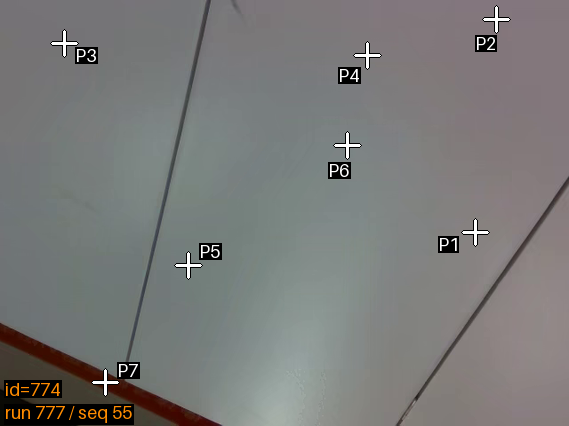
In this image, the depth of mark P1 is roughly 57.2 centimetres.
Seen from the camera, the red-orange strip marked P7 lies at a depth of 194.5 centimetres.
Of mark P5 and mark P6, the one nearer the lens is mark P6.
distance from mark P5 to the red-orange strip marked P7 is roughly 146.1 centimetres
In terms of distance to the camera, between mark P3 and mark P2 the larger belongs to mark P3.
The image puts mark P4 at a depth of 51.1 centimetres.
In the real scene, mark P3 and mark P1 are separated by 48.0 centimetres, point to point.
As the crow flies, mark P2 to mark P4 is 11.4 centimetres.
